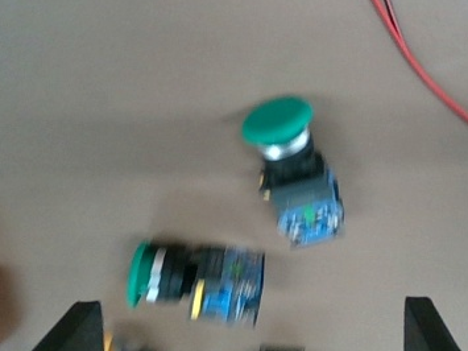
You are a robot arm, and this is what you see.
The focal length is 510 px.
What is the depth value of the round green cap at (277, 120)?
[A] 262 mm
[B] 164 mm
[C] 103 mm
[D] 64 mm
A

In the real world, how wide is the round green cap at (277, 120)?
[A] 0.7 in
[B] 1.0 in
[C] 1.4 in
C

